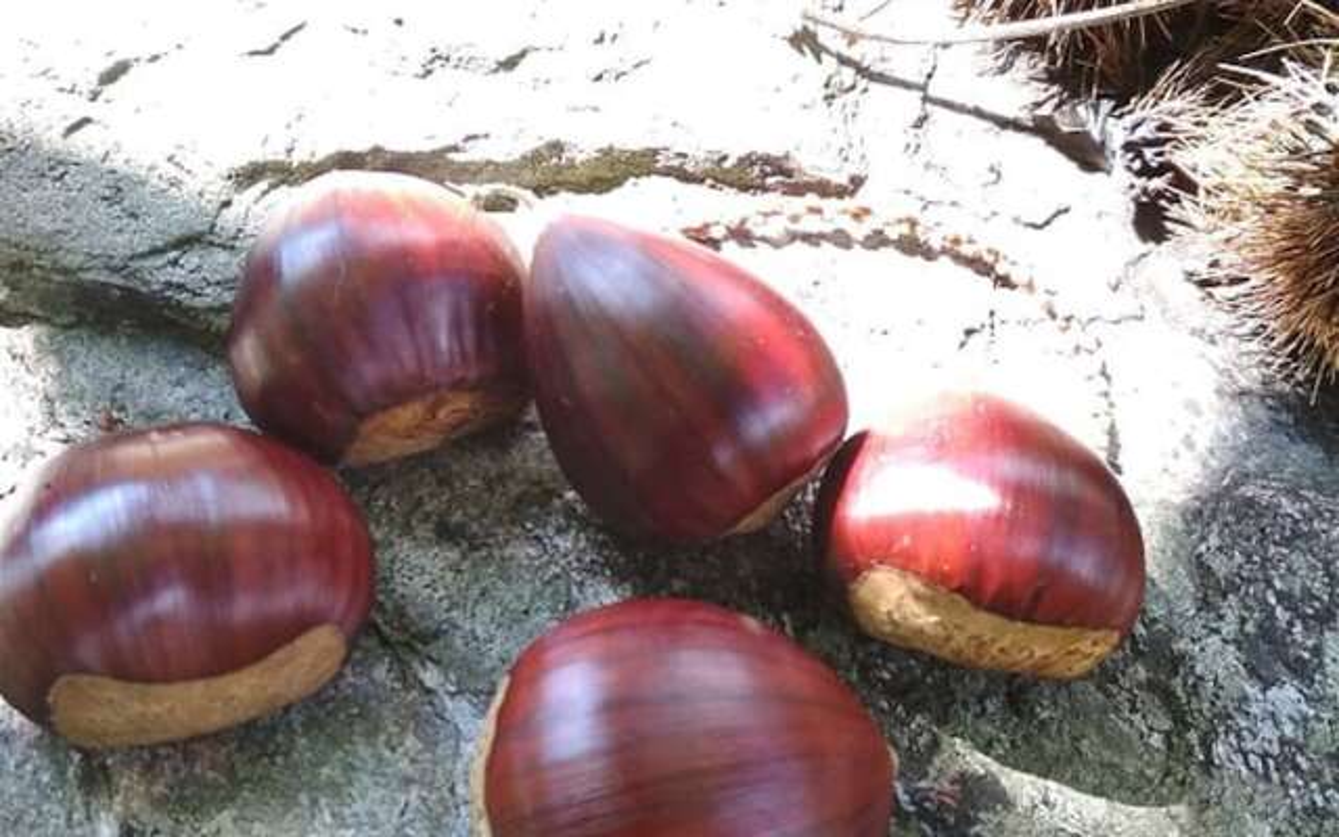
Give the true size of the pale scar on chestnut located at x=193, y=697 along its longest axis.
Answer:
roughly 25 millimetres
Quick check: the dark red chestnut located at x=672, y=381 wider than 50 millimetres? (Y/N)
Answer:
N
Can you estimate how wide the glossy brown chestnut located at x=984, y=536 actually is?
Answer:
roughly 30 millimetres
